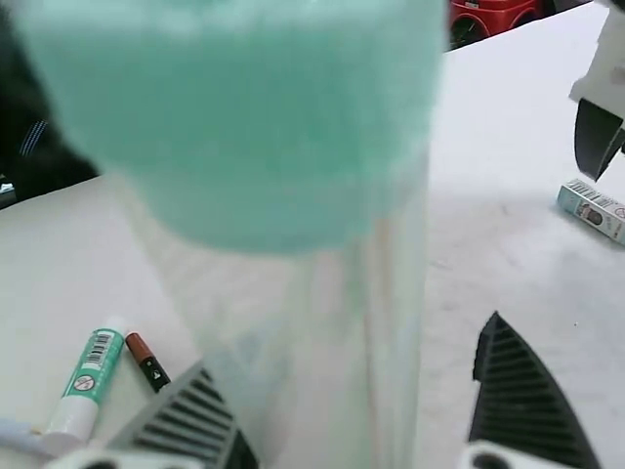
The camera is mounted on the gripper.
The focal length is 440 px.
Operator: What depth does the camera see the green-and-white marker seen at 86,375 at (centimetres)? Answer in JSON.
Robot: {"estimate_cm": 25.1}
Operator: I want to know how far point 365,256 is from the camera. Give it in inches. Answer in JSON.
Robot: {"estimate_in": 8.8}
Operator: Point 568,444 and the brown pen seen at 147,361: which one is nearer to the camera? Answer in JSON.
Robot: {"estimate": "point 568,444"}
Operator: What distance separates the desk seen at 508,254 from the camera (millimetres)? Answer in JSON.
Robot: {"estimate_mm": 268}
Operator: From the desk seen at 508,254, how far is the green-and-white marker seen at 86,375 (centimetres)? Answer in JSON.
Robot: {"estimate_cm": 25.7}
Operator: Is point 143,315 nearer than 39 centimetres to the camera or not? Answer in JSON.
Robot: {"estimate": true}
